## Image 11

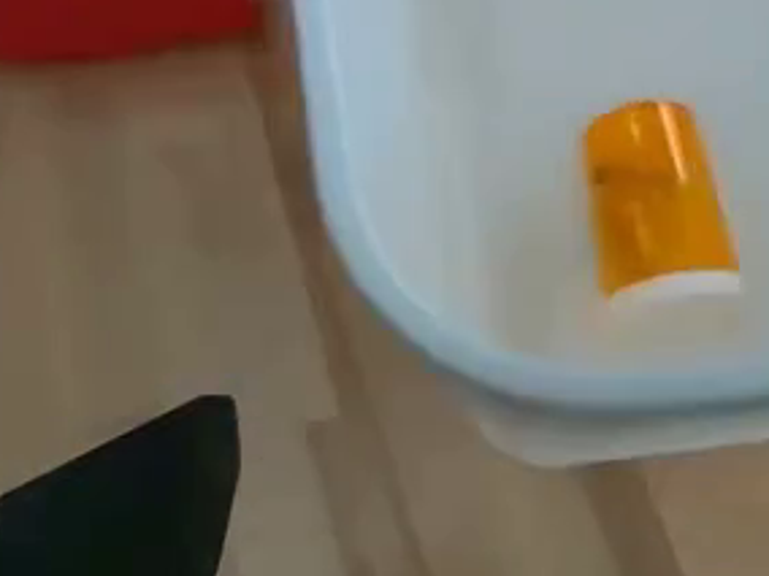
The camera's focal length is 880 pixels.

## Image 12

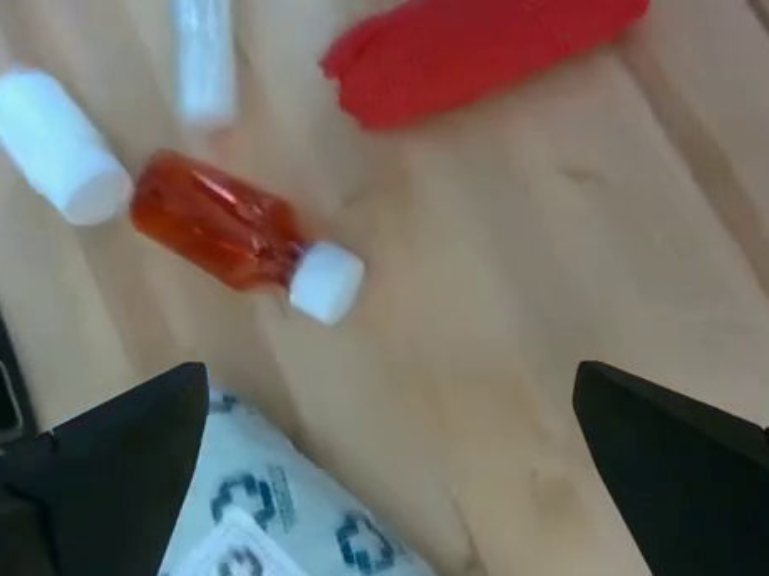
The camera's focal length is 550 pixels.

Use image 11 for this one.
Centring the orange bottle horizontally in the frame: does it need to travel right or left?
Left.
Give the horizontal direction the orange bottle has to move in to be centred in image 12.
Right.
